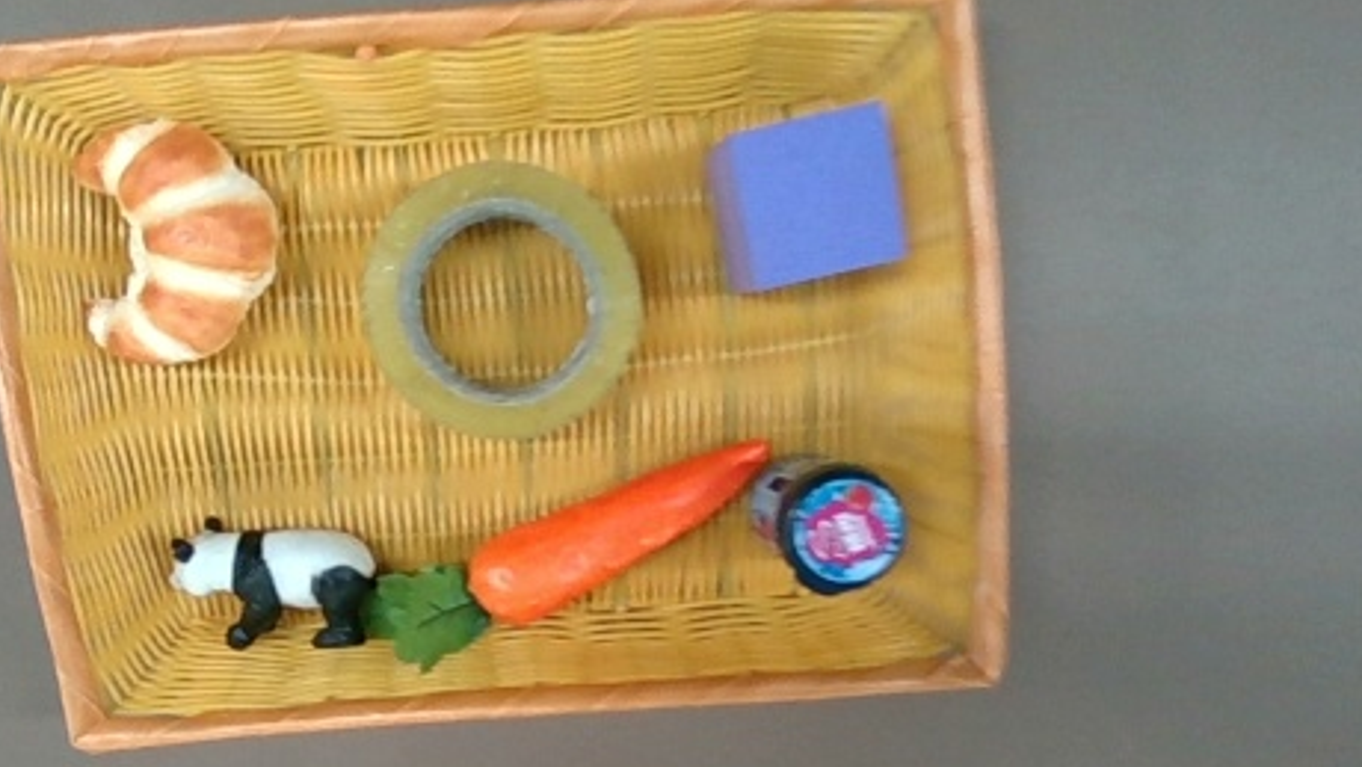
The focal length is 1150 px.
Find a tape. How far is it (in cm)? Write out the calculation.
Location: (487, 191)
Endpoints: (365, 299), (641, 299)
Size in pixels = 641 - 365 = 276 px
Actual size ≈ 11.1 cm
Depth = focal length · actual size / size in pixels = 1150 · 11.1 / 276 = 46.2 cm
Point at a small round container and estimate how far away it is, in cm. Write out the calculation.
Location: (821, 510)
Endpoints: (789, 557), (873, 474)
Size in pixels = √((873 - 789)² + (557 - 474)²) = 118 px
Actual size ≈ 4.5 cm
Depth = focal length · actual size / size in pixels = 1150 · 4.5 / 118 = 43.9 cm
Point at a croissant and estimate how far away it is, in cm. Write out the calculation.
Location: (202, 226)
Endpoints: (169, 122), (191, 358)
Size in pixels = √((191 - 169)² + (358 - 122)²) = 237 px
Actual size ≈ 9.5 cm
Depth = focal length · actual size / size in pixels = 1150 · 9.5 / 237 = 46.1 cm
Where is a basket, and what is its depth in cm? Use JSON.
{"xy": [874, 368], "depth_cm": 50.5}
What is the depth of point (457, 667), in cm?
50.0
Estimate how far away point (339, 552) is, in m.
0.502
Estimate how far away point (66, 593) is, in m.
0.477
